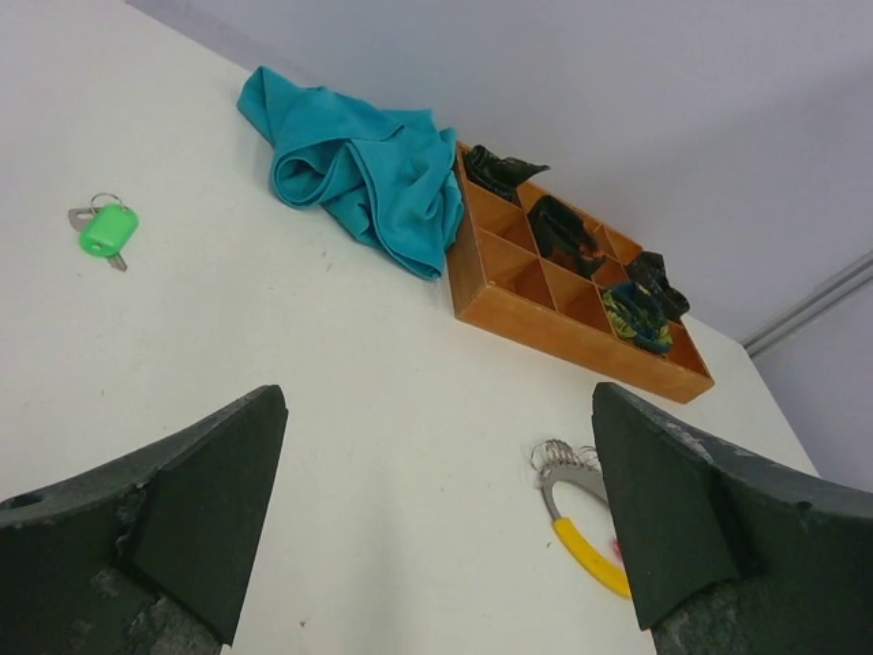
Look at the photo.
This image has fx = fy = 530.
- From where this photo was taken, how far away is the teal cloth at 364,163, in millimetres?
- The depth is 455 mm.
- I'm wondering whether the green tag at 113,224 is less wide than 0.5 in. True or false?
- False.
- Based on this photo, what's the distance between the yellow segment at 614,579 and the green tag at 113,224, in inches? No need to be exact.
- Best guess: 17 in.
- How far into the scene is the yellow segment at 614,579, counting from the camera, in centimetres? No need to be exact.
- The camera is 40 cm from the yellow segment at 614,579.
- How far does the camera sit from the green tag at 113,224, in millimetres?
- Roughly 338 mm.
